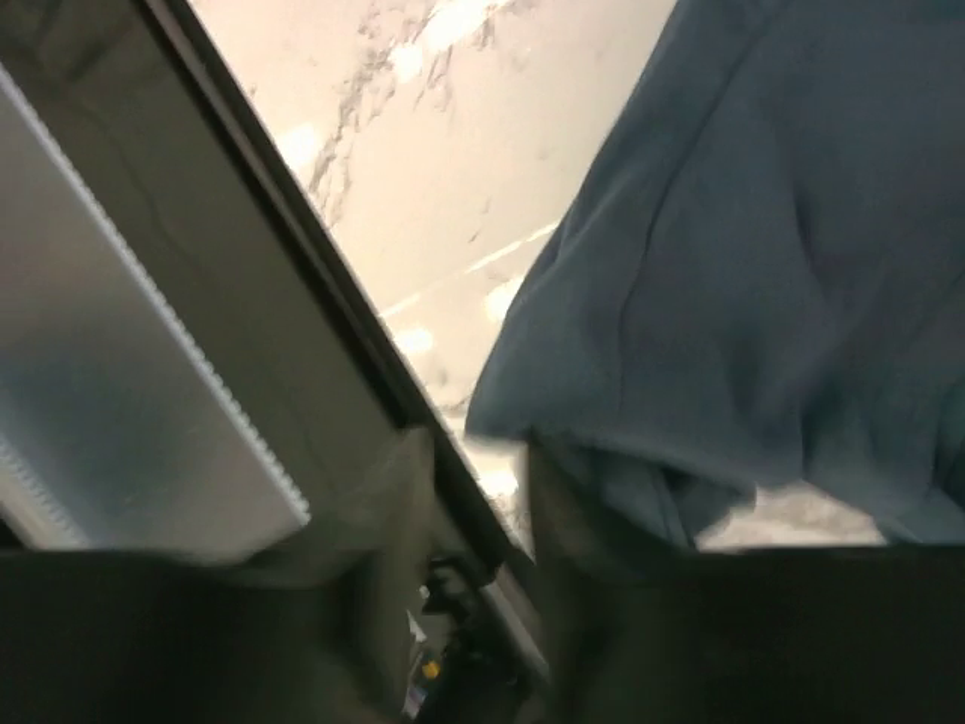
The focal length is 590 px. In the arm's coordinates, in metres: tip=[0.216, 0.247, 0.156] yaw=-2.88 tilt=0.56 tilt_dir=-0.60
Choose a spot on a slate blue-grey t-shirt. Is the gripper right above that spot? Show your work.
Slate blue-grey t-shirt: pixel (735, 323)
Spot straight below the gripper: (593, 279)
Error right in the image: about 0.061 m
Error up in the image: about 0.003 m
Image right, in the arm's axes = (cos(yaw), sin(yaw)) = (cos(-2.88), sin(-2.88)) = (-0.966, -0.259)
Image up, in the arm's axes = (-sin(yaw), cos(yaw)) = (0.259, -0.966)
Move = error right * image right + error up * image up = 0.061 * (-0.966, -0.259) + 0.003 * (0.259, -0.966) = (-0.058, -0.019) m
Goal = tip + move = (0.216, 0.247) + (-0.058, -0.019) = (0.158, 0.228) m
Length of the move = sqrt((-0.058)^2 + (-0.019)^2) = 0.061 m
Lined up (within 0.02 m)? 0.061 >= 0.02, so no
